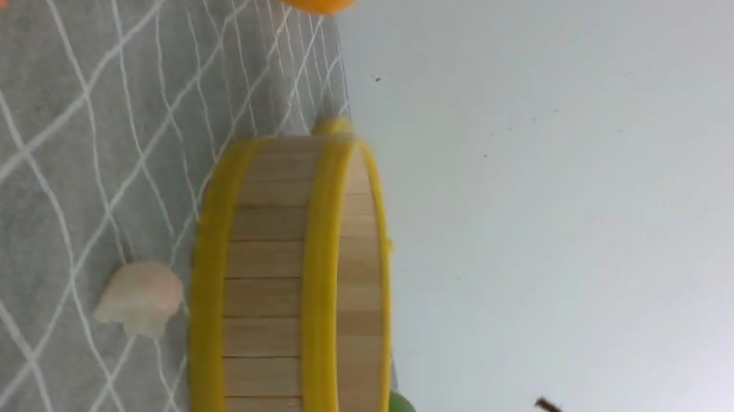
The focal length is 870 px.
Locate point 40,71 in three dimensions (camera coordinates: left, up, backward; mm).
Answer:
(107, 44, -284)

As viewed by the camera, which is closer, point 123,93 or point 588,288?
point 123,93

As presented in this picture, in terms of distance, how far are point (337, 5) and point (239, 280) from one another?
0.22m

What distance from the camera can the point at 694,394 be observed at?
0.93 metres

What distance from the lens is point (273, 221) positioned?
425 millimetres

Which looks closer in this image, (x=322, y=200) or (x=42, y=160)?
(x=42, y=160)

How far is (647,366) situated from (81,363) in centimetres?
73.9

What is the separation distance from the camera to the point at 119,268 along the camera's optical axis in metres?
0.34

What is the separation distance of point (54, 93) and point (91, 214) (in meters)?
0.05

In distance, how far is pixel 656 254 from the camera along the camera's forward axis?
2.852ft

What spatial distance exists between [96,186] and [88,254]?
0.03m

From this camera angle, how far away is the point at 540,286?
2.943ft

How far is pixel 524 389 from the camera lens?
955 mm

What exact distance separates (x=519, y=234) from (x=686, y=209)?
15.4cm

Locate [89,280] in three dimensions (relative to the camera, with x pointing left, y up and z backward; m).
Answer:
(0.102, -0.027, -0.316)

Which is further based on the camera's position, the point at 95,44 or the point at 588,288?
the point at 588,288

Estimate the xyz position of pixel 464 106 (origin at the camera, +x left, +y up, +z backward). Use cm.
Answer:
(-9.0, 9.2, -82.5)

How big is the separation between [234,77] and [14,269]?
0.808 feet

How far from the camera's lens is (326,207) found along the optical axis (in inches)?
16.90

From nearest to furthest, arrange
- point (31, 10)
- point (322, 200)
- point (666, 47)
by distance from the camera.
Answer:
point (31, 10) < point (322, 200) < point (666, 47)

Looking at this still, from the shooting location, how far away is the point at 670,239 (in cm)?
86.1

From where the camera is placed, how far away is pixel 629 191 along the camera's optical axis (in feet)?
2.77

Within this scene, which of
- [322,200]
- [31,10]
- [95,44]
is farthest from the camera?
[322,200]
